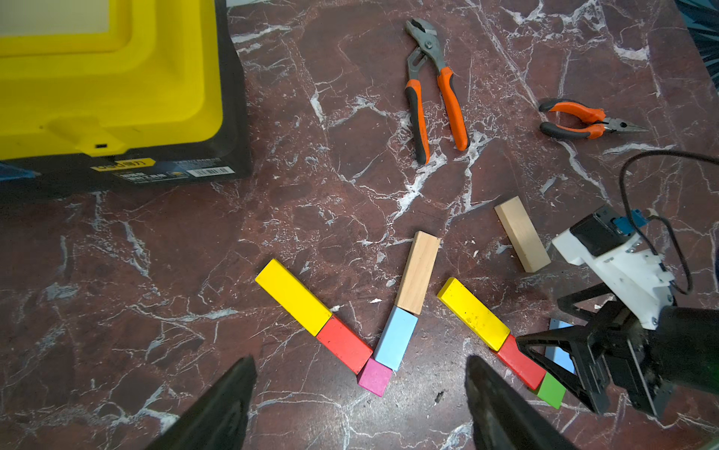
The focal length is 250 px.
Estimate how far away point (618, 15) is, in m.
0.41
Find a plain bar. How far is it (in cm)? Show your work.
Position in the image: (521, 239)
Opposite edges: (510, 241), (535, 229)
Size in pixels = √((535 - 510)² + (241 - 229)²) = 28 px
Physical size ≈ 3.5 cm
Depth = focal length · physical size / size in pixels = 250 · 3.5 / 28 = 31.2 cm
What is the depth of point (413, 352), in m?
0.30
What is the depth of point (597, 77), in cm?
39.2
